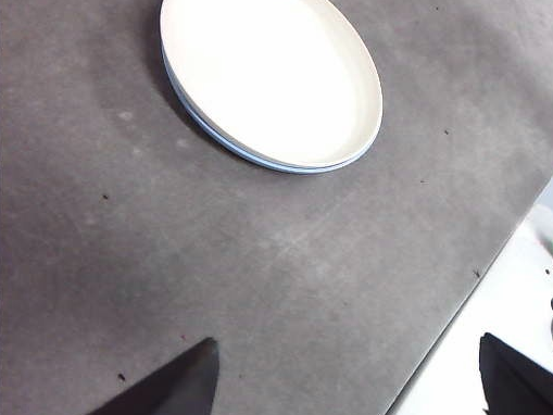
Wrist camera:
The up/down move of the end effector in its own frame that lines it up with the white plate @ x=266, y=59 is 6.0 cm up.
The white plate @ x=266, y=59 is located 39.0 cm from the end effector's fingertips.
